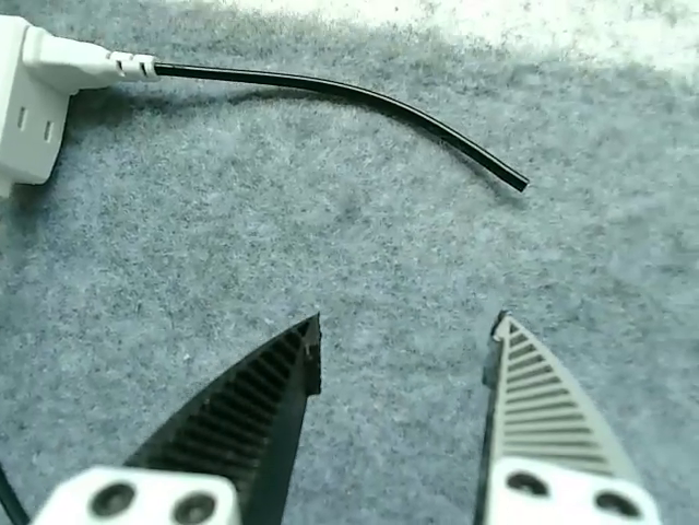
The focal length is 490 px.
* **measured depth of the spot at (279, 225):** 16.4 cm
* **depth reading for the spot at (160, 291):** 16.9 cm
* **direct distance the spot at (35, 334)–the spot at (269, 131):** 10.8 cm
